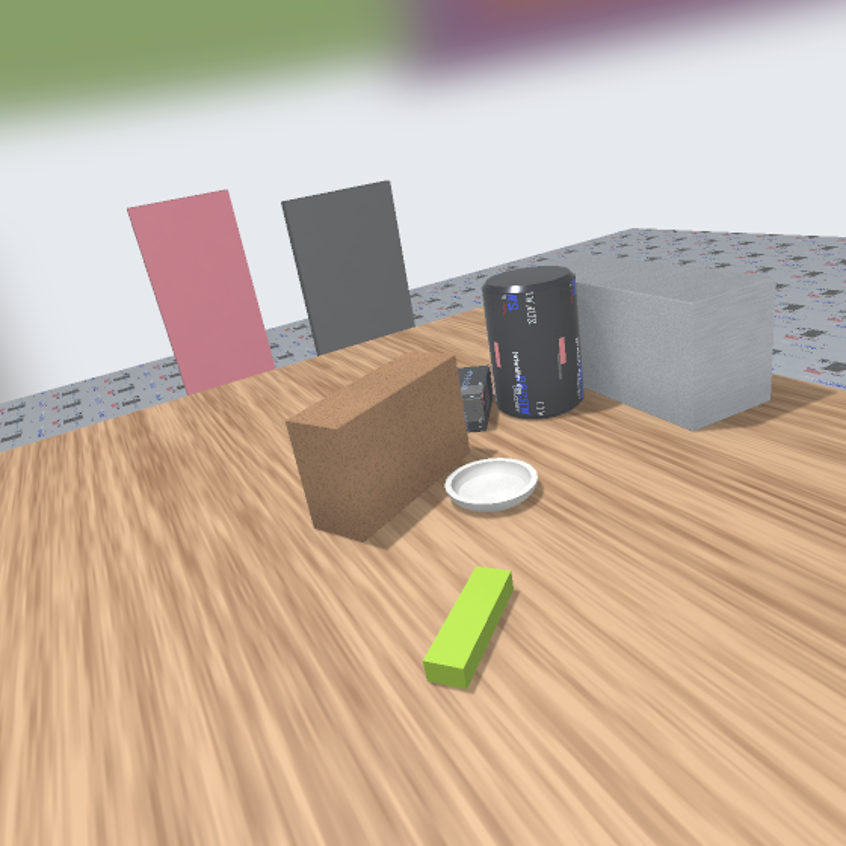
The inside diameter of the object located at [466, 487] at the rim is 5.3 centimetres.
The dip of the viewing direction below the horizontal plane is 23 degrees.
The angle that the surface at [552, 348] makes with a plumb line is 0 degrees.
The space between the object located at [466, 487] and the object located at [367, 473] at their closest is 1.5 centimetres.
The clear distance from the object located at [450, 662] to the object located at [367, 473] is 8.8 centimetres.
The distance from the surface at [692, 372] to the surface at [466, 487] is 17.5 centimetres.
